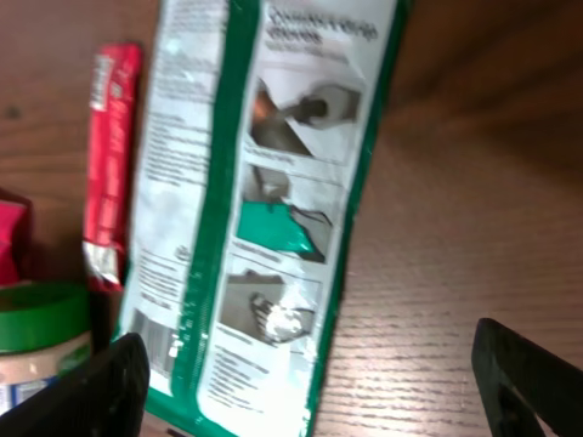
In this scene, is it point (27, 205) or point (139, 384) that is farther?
point (27, 205)

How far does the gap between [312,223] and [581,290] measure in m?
0.12

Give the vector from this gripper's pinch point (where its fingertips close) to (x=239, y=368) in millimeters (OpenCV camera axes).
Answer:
(-29, 44, 113)

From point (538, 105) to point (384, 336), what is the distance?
12.3 centimetres

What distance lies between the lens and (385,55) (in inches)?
7.02

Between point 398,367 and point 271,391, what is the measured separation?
6.6 cm

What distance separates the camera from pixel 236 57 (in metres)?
0.20

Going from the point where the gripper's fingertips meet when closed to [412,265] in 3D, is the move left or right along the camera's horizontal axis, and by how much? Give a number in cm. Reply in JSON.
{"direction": "right", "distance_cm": 5.5}

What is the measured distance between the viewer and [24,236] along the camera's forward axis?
0.969 feet

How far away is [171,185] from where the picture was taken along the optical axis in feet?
0.72

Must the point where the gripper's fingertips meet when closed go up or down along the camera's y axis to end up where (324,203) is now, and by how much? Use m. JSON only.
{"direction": "up", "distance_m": 0.042}

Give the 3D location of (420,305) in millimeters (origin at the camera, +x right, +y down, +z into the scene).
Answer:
(61, 41, 183)

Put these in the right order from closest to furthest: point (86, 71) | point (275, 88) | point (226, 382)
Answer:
point (275, 88) < point (226, 382) < point (86, 71)

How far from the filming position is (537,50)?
0.16m

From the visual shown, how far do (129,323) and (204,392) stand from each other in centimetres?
6.5

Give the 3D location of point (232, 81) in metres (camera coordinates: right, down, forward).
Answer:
(-0.029, -0.068, 0.197)

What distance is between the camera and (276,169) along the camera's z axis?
0.19 metres

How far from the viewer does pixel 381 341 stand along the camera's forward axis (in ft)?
0.63

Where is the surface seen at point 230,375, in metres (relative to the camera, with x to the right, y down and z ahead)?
(-0.032, 0.084, 0.210)

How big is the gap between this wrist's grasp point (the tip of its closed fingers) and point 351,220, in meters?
0.11

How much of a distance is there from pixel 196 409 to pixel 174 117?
16.5 centimetres

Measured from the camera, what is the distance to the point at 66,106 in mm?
267

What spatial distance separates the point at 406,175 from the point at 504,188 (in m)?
0.04

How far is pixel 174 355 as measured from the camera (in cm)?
22.5

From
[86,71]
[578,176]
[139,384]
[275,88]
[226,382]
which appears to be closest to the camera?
[139,384]

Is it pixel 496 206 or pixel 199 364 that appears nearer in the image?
pixel 496 206

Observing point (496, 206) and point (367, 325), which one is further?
point (367, 325)
